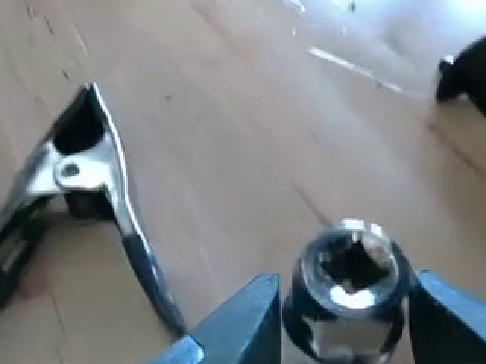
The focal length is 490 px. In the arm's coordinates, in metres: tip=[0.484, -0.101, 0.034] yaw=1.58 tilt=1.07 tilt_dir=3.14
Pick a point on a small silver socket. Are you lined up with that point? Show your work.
Small silver socket: at (340, 298)
Spot straight below the gripper: (349, 292)
Offset right in the image: about -0.003 m
Offset up in the image: about -0.009 m
Image right, in the arm's axes = (cos(yaw), sin(yaw)) = (cos(1.58), sin(1.58)) = (-0.009, 1.000)
Image up, in the arm's axes = (-sin(yaw), cos(yaw)) = (-1.000, -0.009)
Move = offset right * image right + offset up * image up = -0.003 * (-0.009, 1.000) + (-0.009) * (-1.000, -0.009) = (0.009, -0.003) m
New position = tip + move = (0.484, -0.101) + (0.009, -0.003) = (0.493, -0.104) m
Length of the move = sqrt(0.009^2 + (-0.003)^2) = 0.009 m
Lined up (within 0.02 m)? 0.009 < 0.02, so yes
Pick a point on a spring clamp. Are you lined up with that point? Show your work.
Spring clamp: at (34, 229)
Spot straight below the gripper: (349, 292)
Offset right in the image: about -0.095 m
Offset up in the image: about 0.038 m
Image right, in the arm's axes = (cos(yaw), sin(yaw)) = (cos(1.58), sin(1.58)) = (-0.009, 1.000)
Image up, in the arm's axes = (-sin(yaw), cos(yaw)) = (-1.000, -0.009)
Move = offset right * image right + offset up * image up = -0.095 * (-0.009, 1.000) + 0.038 * (-1.000, -0.009) = (-0.037, -0.095) m
New position = tip + move = (0.484, -0.101) + (-0.037, -0.095) = (0.447, -0.196) m
Length of the move = sqrt((-0.037)^2 + (-0.095)^2) = 0.102 m
Lined up (within 0.02 m)? 0.102 >= 0.02, so no
